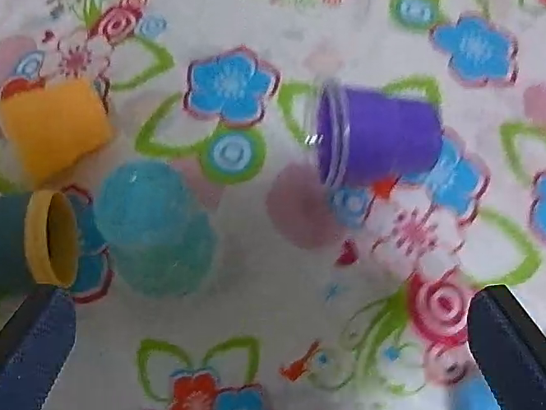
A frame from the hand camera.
Q1. Teleop here, how wide is the purple cup @ [372, 137] so I can set the jaws?
1) 14 cm 2) 9 cm 3) 6 cm
A1. 3

Q2. What's the distance to the purple cup @ [372, 137] from the camera position?
1) 31 cm 2) 45 cm 3) 21 cm 4) 14 cm
A2. 1

